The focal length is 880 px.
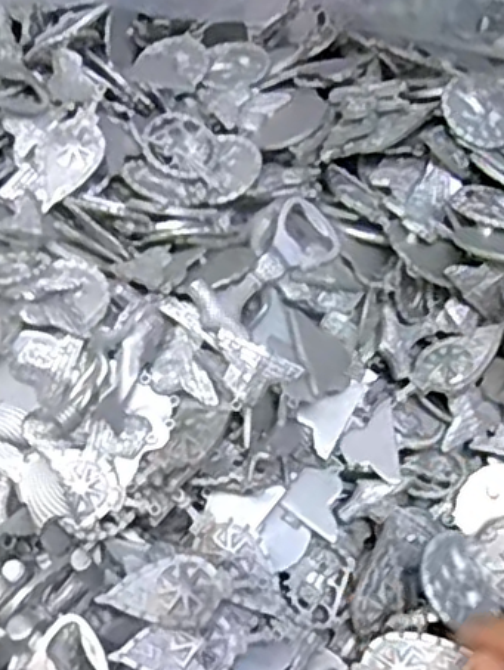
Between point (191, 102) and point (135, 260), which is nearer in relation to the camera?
point (135, 260)

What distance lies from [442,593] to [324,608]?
45mm

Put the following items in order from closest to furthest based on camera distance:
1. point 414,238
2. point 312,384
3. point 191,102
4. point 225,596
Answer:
point 225,596
point 312,384
point 414,238
point 191,102

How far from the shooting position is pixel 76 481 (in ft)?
1.053

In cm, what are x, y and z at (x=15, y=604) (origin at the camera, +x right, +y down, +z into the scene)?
(-8.4, 9.6, 30.3)

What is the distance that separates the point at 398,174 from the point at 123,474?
185mm

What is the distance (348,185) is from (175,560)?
18.8 cm

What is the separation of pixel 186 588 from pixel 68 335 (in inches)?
4.18

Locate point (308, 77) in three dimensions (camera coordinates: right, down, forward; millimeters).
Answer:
(27, -125, 439)

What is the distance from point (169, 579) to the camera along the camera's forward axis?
1.027 feet

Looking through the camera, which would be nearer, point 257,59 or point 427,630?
point 427,630

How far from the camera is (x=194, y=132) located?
398 millimetres

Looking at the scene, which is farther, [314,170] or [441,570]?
[314,170]

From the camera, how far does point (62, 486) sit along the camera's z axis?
31.9 centimetres

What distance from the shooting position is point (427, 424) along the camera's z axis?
0.390 m

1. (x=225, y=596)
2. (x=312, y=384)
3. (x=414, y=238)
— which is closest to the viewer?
(x=225, y=596)

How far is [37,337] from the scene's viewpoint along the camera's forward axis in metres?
0.335

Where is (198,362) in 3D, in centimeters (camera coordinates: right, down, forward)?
(-2.1, 1.1, 34.0)

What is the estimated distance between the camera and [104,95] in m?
0.389

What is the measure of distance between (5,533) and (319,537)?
0.120 meters

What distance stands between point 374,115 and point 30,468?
0.218 m

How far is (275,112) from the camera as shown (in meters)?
0.416

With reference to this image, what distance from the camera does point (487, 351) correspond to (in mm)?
380
